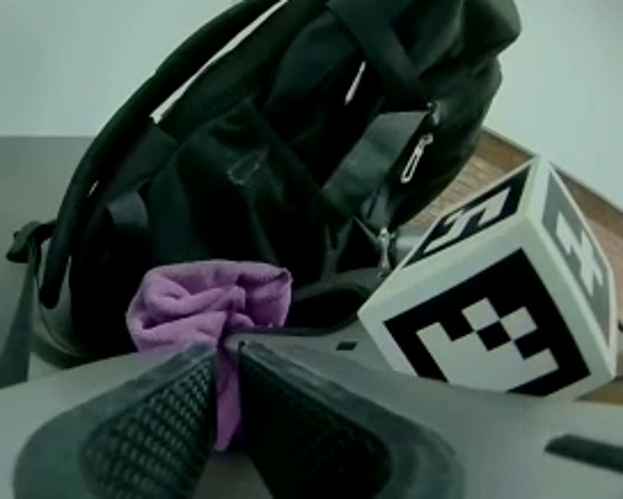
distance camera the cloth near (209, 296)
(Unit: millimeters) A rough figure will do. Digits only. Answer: 212
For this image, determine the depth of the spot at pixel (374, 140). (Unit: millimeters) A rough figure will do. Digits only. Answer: 201
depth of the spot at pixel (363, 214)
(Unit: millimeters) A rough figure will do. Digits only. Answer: 295
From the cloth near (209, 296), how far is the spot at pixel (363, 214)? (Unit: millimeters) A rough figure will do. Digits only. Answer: 147
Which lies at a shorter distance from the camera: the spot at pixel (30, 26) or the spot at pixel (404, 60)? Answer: spot at pixel (404, 60)
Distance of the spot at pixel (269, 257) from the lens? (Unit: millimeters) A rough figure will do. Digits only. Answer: 243
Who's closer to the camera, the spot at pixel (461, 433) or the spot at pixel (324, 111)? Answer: spot at pixel (461, 433)
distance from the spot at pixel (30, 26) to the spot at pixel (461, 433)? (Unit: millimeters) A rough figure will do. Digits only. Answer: 754
